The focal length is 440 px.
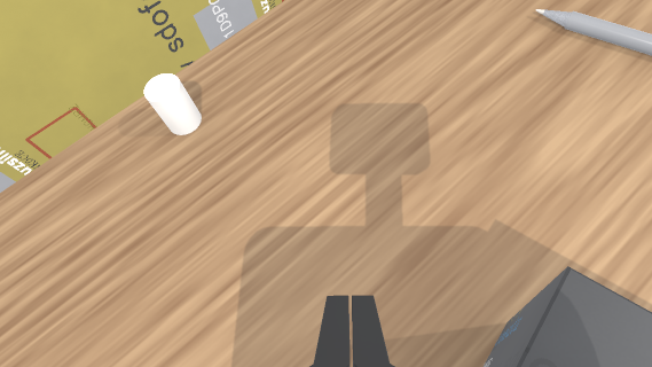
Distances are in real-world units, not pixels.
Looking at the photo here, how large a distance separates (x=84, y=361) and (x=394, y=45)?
0.726 ft

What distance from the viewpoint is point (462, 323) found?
17.9 centimetres

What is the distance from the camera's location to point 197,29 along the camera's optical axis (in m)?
0.537

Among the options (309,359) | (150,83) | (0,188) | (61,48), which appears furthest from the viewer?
(0,188)

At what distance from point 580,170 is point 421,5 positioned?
13.6cm

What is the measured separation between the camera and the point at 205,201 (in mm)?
223

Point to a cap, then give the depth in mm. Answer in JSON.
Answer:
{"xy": [173, 103], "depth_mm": 223}

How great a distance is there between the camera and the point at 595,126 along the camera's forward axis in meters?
0.213

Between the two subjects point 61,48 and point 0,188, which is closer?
point 61,48

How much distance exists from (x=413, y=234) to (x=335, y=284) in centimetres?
4.2

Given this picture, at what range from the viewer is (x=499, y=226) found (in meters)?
0.196

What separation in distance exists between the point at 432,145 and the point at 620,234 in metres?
0.090

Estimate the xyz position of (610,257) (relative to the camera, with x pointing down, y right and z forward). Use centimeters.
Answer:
(3.1, 11.9, 18.3)

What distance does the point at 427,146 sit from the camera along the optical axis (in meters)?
0.220

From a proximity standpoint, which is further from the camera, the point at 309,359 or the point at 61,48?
the point at 61,48

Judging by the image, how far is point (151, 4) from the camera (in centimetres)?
47.9

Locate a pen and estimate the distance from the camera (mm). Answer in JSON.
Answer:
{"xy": [628, 38], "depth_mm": 226}

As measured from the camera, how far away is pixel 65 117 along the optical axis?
49.8 centimetres

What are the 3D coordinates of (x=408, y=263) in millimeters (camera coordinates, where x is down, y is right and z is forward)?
(35, 36, 194)
